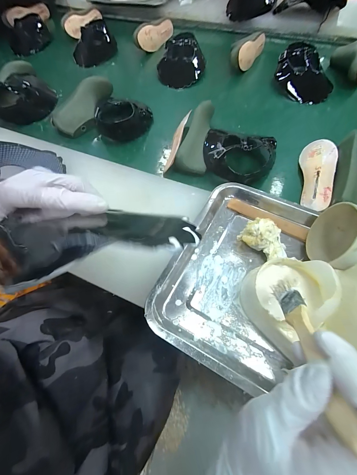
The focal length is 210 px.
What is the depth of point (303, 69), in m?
0.552
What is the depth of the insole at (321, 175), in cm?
44.5
